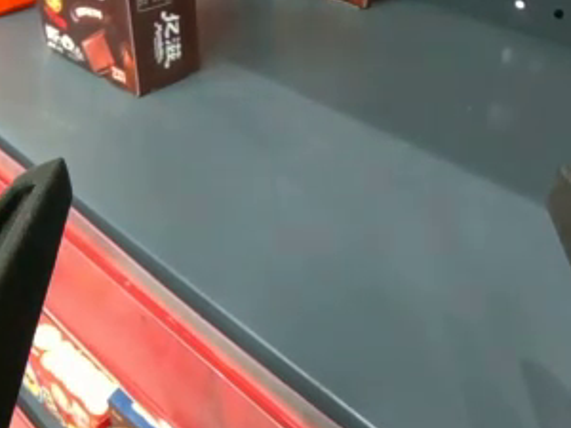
Let me know the depth of the spot at 425,354. A rough figure will do.
Answer:
215 mm, roughly.
Tell me the distance between the camera and the spot at 122,269. A rough figure will do.
Answer:
Somewhere near 252 mm.
Roughly how far is the spot at 248,18 from the spot at 362,18 in the actual scene? A rough figure will do.
Answer:
approx 77 mm
